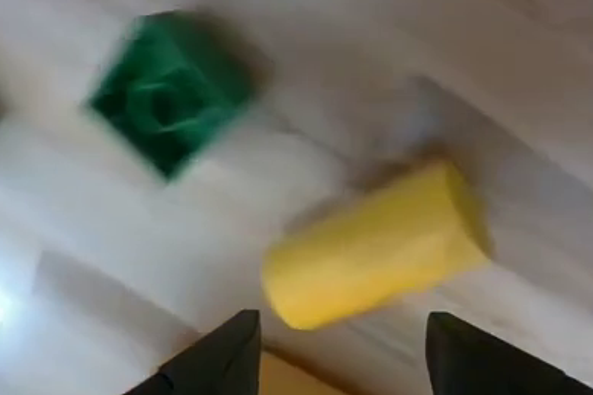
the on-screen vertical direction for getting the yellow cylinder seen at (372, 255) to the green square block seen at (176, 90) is up
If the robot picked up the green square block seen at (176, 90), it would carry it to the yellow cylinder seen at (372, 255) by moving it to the right in the frame.
